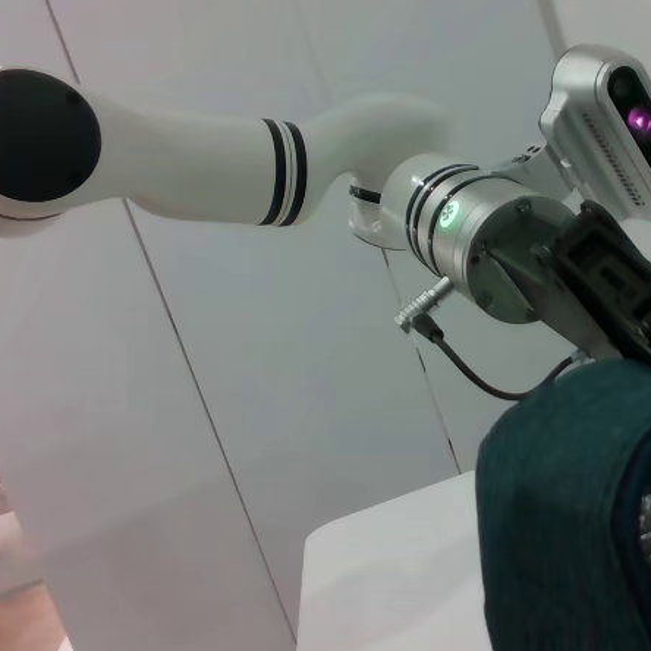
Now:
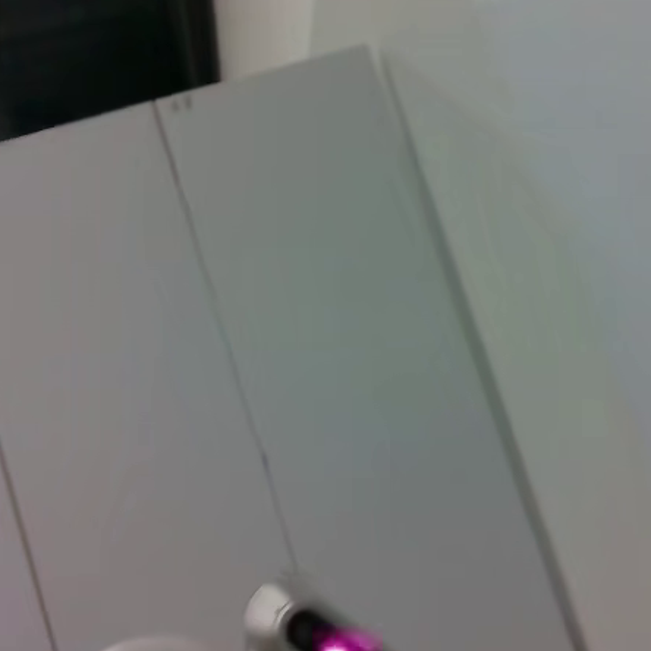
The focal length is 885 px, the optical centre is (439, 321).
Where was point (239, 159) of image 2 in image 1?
out of view
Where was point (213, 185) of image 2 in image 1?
out of view
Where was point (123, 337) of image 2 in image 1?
[195, 1]
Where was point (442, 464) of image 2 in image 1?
[507, 133]
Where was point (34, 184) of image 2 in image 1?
out of view
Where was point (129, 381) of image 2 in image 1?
[204, 46]
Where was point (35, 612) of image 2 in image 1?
[137, 262]
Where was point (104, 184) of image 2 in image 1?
out of view
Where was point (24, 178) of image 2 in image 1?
out of view
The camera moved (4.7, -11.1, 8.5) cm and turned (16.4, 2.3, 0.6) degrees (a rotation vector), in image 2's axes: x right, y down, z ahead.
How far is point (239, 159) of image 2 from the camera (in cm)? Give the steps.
Match in image 1: out of view, so can't triangulate
Estimated depth ≈ 144.1 cm
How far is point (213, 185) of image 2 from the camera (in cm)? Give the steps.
Match in image 1: out of view, so can't triangulate
Estimated depth ≈ 143.4 cm
